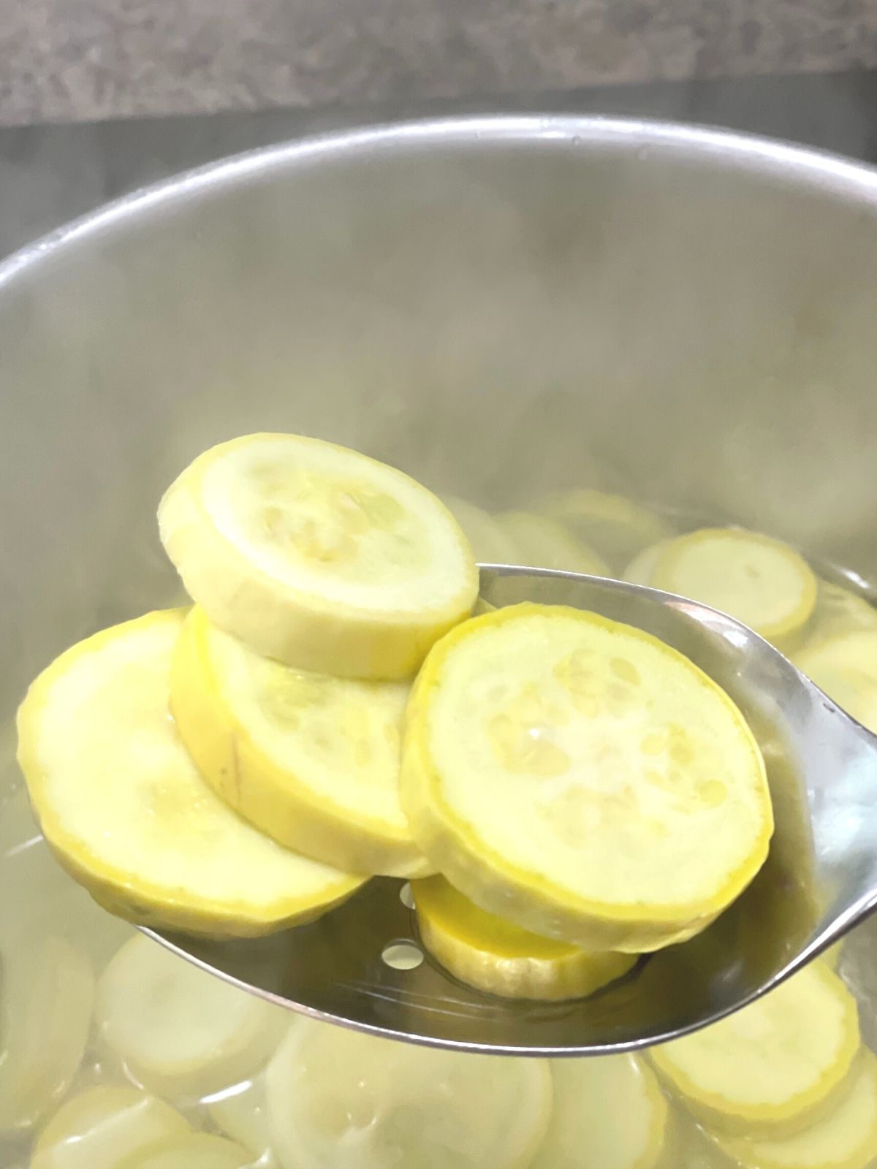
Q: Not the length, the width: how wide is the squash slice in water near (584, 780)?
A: About 4.6 cm
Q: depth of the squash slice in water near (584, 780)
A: About 18.2 cm
